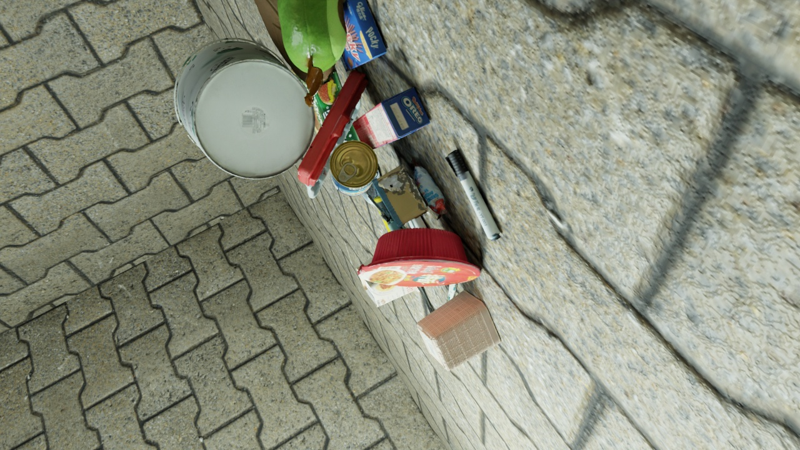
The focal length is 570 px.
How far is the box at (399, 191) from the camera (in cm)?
94.0
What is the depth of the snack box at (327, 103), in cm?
118.9
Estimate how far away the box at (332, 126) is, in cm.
97.1
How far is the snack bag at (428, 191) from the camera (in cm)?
89.6
